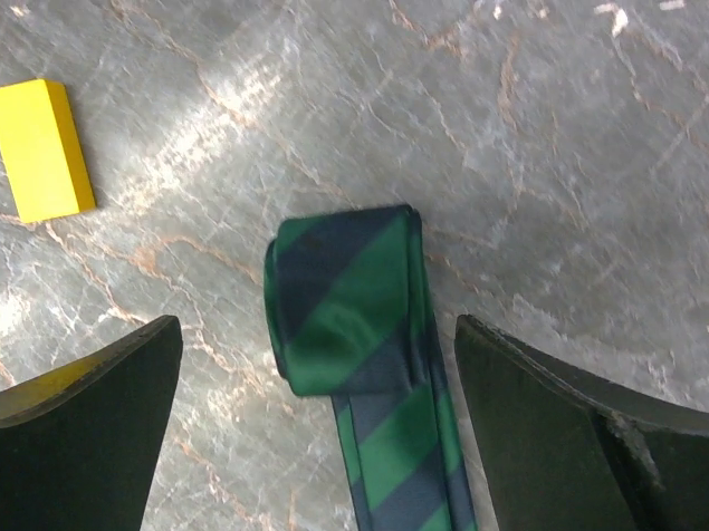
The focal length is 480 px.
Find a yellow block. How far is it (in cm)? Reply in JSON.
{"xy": [30, 112], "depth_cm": 17.9}
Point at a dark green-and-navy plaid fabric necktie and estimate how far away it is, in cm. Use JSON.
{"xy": [350, 312], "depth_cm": 14.9}
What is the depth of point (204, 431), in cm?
21.4
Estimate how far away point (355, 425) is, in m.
0.192
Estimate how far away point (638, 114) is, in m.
0.173
